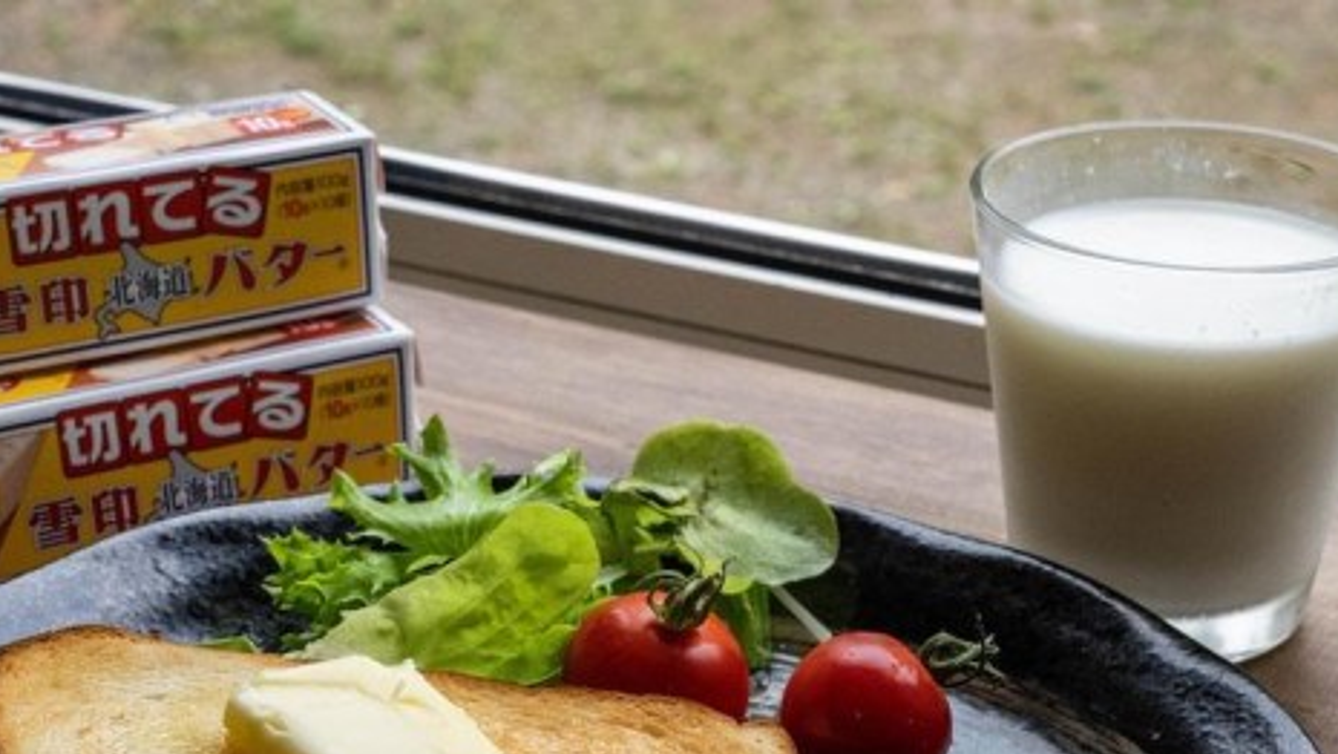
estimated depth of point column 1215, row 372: 0.534 metres
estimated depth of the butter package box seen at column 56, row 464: 0.566 metres
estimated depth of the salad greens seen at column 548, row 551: 0.540 metres
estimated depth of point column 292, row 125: 0.584 metres
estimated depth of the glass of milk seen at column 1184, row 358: 0.533 metres
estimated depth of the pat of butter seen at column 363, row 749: 0.467 metres
